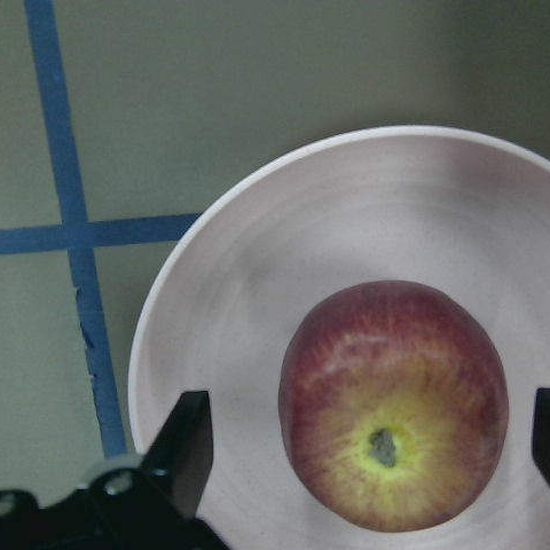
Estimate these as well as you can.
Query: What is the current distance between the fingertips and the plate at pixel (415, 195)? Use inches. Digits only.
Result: 3.1
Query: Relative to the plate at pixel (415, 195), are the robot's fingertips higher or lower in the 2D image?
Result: lower
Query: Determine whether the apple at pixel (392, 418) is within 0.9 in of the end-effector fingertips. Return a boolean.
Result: true
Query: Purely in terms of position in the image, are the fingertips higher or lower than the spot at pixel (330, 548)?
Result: higher
